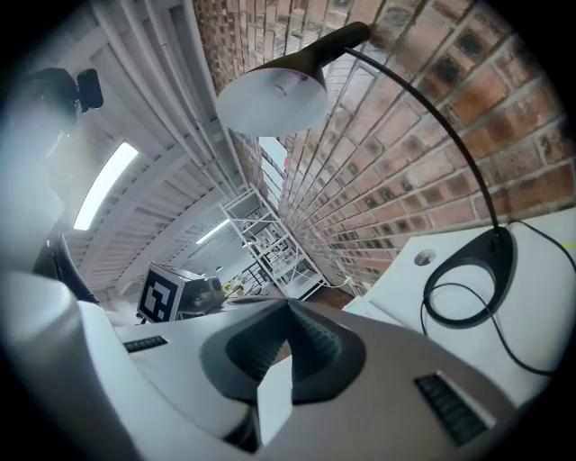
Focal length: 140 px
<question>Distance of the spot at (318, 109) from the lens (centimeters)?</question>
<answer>15.6 centimeters</answer>
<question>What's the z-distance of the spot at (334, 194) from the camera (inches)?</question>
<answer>22.3 inches</answer>
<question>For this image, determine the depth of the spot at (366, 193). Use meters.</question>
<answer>0.408 meters</answer>
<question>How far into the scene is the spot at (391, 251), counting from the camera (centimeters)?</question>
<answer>45.6 centimeters</answer>
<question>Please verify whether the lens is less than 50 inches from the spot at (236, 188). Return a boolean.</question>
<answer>false</answer>
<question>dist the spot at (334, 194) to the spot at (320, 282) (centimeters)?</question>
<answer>166.5 centimeters</answer>
